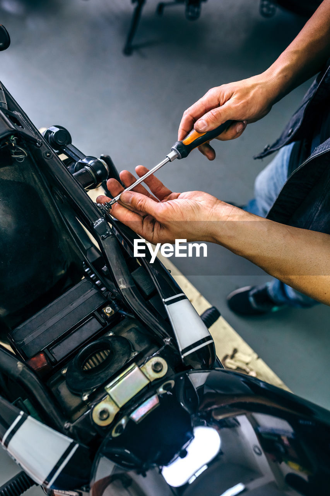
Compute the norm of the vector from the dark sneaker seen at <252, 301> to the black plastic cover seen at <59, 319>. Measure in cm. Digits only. 75.6
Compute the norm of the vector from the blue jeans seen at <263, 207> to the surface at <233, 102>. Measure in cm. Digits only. 38.6
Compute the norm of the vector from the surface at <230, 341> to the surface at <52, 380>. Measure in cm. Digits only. 64.6
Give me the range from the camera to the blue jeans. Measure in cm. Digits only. 118.7
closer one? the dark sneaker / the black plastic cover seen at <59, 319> black plastic cover
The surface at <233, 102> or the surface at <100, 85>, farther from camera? surface at <100, 85>
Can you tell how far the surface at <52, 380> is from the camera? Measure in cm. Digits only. 67.5
